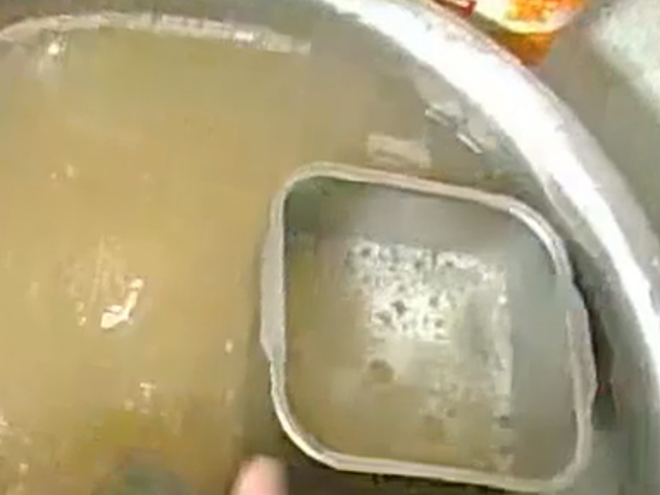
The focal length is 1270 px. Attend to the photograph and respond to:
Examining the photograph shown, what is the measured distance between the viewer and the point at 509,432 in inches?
22.59

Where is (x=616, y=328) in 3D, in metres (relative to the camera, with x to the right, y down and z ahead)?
(0.124, 0.035, 0.564)

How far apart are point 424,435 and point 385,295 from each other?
66 mm

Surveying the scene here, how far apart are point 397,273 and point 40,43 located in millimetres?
194

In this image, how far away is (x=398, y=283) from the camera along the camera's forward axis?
590 mm

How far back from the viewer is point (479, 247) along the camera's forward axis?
1.970 feet

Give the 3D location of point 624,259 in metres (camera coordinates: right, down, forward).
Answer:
(0.128, 0.005, 0.565)

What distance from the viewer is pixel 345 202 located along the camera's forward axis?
23.05 inches

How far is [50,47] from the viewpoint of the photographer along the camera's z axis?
0.570 metres

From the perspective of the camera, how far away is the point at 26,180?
576mm

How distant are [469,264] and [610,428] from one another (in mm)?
98

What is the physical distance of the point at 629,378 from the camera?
1.835 ft

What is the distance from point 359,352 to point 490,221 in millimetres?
90

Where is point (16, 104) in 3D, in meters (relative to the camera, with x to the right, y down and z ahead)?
(-0.143, -0.065, 0.572)

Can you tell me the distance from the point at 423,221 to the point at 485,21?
10.2 cm

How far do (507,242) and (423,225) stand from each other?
4.0cm

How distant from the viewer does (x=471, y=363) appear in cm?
58.4

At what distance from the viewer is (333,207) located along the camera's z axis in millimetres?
580
